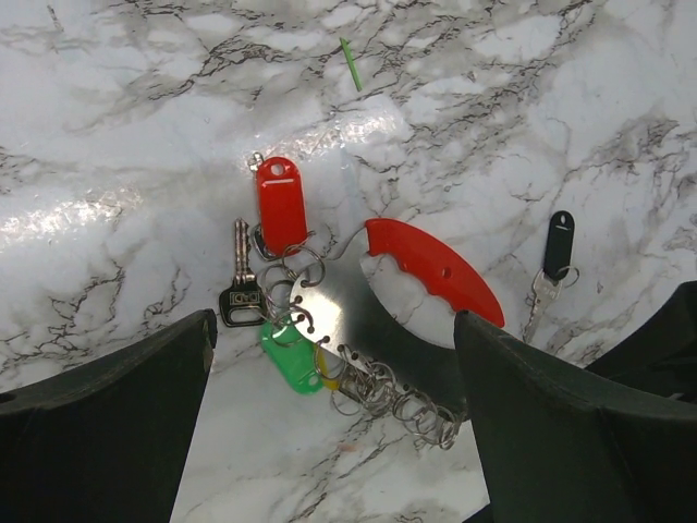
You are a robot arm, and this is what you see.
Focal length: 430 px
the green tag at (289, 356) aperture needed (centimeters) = 2.2
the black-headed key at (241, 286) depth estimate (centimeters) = 21.0
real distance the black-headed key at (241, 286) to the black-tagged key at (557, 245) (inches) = 8.4
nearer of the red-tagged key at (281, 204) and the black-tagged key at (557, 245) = red-tagged key
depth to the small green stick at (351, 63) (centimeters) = 22.5
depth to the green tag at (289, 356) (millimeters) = 220
